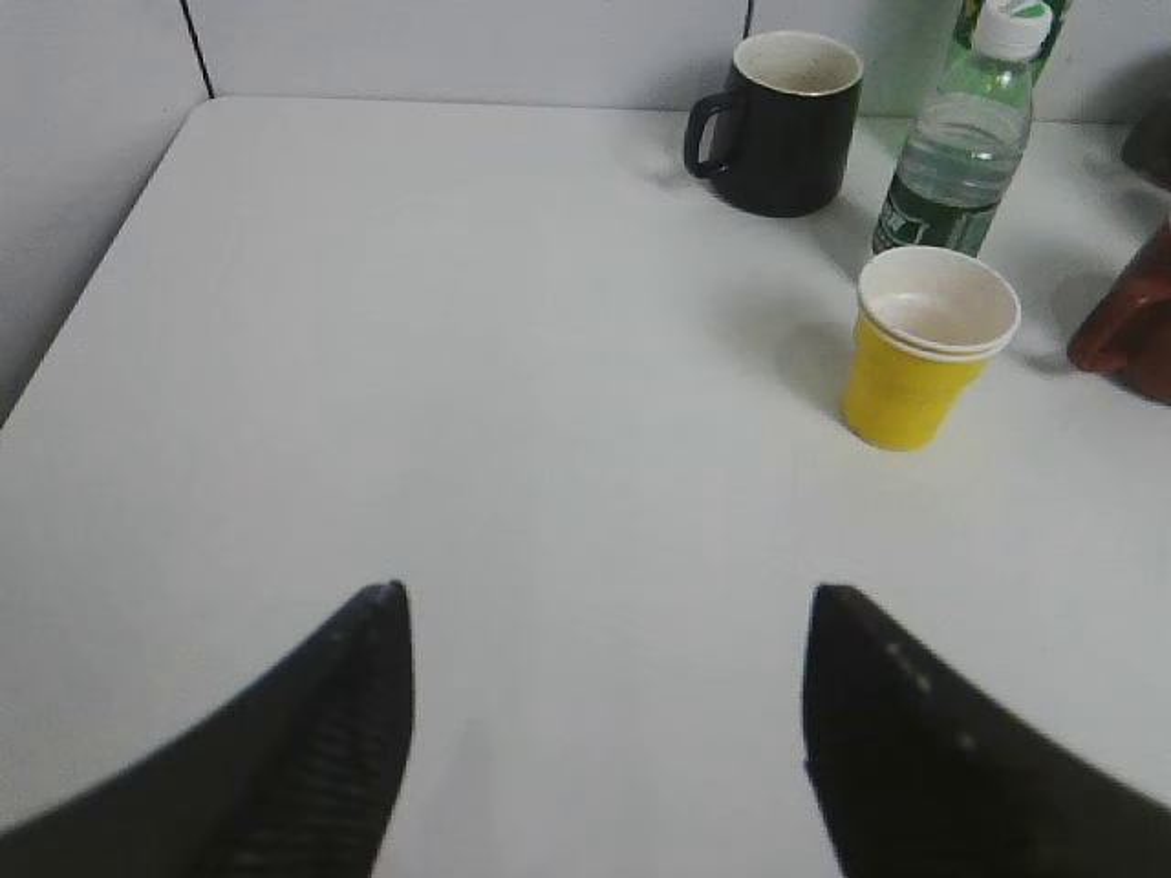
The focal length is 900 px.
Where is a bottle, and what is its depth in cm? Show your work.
Position in the image: (970, 136)
Edge pixels: (921, 110), (1022, 153)
Size in the image = √((1022 − 921)² + (153 − 110)²) = 110 px
Actual size ≈ 5.5 cm
Distance = focal length × actual size / size in the image = 900 × 5.5 / 110 = 45.0 cm
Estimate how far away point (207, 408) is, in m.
0.458
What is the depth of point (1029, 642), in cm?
38.5
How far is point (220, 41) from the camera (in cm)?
64.9
